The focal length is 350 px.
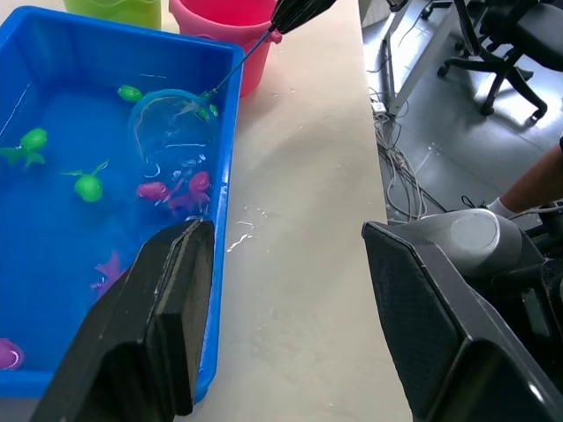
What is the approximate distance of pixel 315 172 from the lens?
0.36 meters

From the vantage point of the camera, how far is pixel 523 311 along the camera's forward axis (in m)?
0.36

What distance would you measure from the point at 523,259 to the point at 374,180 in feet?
0.72

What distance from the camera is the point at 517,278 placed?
14.95 inches

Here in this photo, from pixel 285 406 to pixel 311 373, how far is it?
0.092ft

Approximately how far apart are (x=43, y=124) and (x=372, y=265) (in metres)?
0.33

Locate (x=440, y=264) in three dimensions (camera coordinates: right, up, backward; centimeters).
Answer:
(3.2, -1.1, -6.9)

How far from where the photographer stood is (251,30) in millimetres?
321

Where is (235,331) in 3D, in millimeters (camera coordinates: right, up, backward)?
(-33, -87, -249)

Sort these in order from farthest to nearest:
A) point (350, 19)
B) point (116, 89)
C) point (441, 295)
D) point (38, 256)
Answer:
point (350, 19), point (116, 89), point (38, 256), point (441, 295)

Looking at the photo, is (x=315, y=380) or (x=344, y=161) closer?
(x=315, y=380)

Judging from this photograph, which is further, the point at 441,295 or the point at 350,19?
the point at 350,19

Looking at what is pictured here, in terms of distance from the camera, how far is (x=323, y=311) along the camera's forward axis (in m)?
0.27

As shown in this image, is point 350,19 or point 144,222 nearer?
point 144,222

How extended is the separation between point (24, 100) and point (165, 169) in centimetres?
13.4

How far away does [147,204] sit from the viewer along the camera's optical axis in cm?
27.5

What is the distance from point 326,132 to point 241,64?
13.3 cm

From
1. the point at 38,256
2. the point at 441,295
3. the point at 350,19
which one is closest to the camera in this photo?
the point at 441,295

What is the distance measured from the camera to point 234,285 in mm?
268

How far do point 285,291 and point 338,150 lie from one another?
0.18 m

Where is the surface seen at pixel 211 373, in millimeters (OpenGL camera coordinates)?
(-32, -75, -160)

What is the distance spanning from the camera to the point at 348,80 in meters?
0.48

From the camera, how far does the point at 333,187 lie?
35.1 centimetres
